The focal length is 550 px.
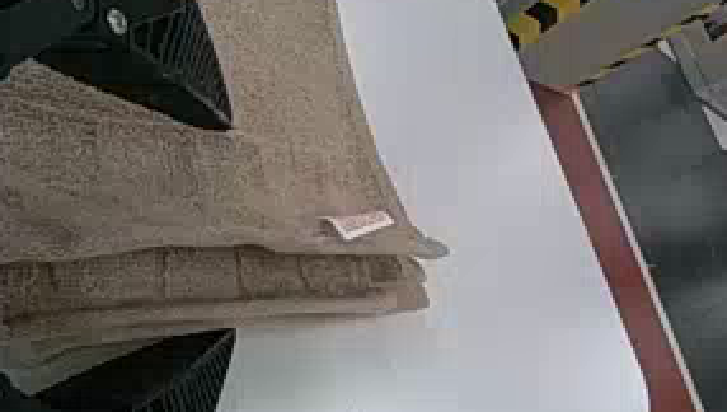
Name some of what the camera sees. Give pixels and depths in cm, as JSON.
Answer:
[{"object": "towel", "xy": [283, 113], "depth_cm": 26.8}]

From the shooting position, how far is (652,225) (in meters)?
3.007

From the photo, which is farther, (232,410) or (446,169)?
(446,169)

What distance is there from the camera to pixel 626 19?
90.09 inches

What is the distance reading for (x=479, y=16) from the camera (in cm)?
47.2

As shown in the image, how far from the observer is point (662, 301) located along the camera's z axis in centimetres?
262.7

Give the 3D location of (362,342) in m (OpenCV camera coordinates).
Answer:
(0.000, 0.061, 0.246)

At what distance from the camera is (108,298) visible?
0.185m

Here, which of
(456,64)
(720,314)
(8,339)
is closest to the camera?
(8,339)

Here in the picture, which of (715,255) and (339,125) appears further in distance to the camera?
(715,255)

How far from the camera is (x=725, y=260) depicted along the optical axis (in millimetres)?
3780

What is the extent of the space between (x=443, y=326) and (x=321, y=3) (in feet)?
0.625

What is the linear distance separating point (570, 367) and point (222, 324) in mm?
244

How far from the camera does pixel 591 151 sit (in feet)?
9.342

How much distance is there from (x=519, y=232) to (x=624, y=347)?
139 mm

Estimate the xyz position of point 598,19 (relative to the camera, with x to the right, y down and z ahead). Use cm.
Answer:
(99.5, -79.3, 224.5)

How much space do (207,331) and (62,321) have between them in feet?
0.141

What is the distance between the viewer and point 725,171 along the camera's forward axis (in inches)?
200.57
